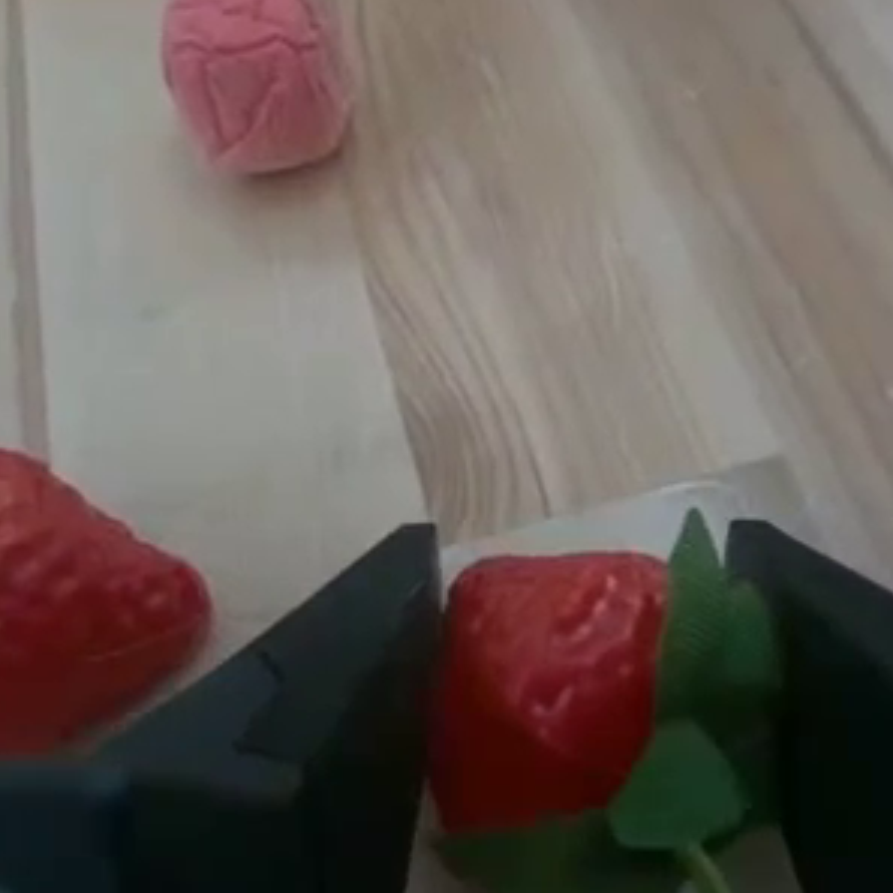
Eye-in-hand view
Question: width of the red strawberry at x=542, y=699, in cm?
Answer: 2.0 cm

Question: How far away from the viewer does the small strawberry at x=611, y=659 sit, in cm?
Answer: 8.5 cm

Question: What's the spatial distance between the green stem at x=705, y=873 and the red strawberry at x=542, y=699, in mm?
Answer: 25 mm

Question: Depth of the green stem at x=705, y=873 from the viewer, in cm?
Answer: 9.1 cm

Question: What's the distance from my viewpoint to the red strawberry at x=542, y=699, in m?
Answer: 0.084 m

